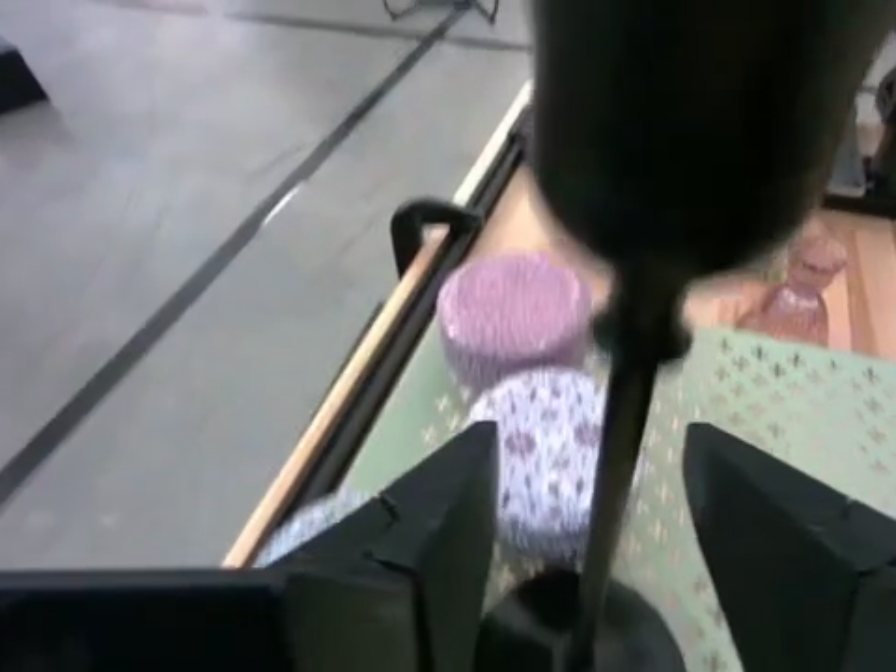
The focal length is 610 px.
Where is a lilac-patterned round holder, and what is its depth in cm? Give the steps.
Position in the image: (516, 299)
Edge pixels: (440, 336), (588, 297)
Size in pixels = √((588 − 440)² + (336 − 297)²) = 153 px
Physical size ≈ 6.0 cm
Depth = focal length × physical size / size in pixels = 610 × 6.0 / 153 = 23.9 cm
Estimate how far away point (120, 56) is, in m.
2.560
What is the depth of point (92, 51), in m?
2.586
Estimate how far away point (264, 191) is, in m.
1.940
